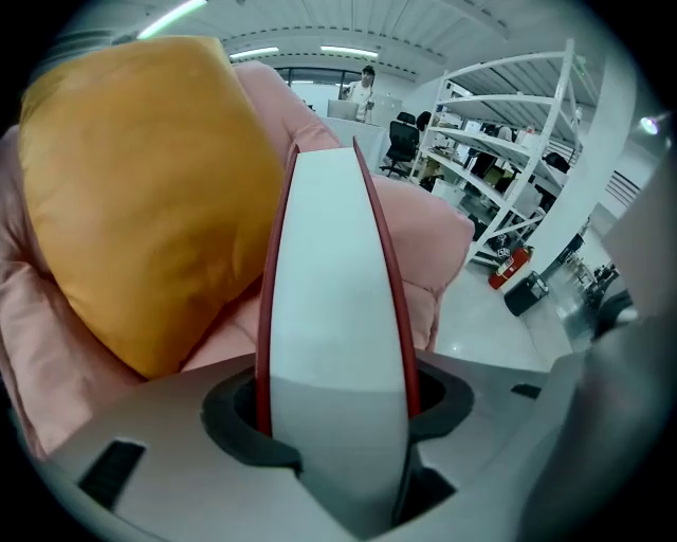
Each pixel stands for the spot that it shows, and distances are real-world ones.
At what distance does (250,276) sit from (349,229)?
185 millimetres

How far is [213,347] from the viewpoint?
0.592ft

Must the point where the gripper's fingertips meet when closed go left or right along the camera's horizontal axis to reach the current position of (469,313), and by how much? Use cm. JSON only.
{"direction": "right", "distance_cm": 90.3}

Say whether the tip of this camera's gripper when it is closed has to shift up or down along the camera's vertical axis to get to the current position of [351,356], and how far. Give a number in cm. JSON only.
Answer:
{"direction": "up", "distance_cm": 2.2}

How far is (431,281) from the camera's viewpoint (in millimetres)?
274

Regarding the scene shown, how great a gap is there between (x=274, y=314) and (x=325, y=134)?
37.0cm

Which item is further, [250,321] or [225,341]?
[250,321]

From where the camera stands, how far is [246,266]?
7.60 inches

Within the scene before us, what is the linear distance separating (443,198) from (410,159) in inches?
53.87

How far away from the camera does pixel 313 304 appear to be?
6.4 centimetres

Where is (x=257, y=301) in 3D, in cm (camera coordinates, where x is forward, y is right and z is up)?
(26.1, -14.2, -5.3)

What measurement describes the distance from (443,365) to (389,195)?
254mm

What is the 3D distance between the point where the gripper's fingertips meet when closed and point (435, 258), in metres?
0.227

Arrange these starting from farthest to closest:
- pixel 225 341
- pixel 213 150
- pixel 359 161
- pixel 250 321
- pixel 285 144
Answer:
pixel 285 144 → pixel 250 321 → pixel 225 341 → pixel 213 150 → pixel 359 161

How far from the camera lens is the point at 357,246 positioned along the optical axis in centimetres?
7.3

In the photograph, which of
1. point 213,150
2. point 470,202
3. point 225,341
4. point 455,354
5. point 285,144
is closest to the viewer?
point 213,150

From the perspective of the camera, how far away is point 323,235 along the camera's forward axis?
78 millimetres

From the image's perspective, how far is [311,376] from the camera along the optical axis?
0.052 metres

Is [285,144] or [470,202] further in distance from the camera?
[470,202]

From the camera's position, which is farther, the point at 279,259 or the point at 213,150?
the point at 213,150

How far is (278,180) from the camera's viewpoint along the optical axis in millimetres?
220

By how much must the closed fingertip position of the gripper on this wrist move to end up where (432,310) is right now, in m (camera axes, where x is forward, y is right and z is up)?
(0.164, 0.170, -0.022)

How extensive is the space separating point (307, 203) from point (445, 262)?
26.8 cm

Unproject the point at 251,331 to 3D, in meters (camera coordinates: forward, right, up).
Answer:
(0.228, -0.140, -0.098)

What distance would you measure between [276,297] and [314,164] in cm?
9.9

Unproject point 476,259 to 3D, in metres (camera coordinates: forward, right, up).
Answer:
(1.178, 1.244, 0.100)

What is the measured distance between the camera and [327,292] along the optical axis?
0.065 m
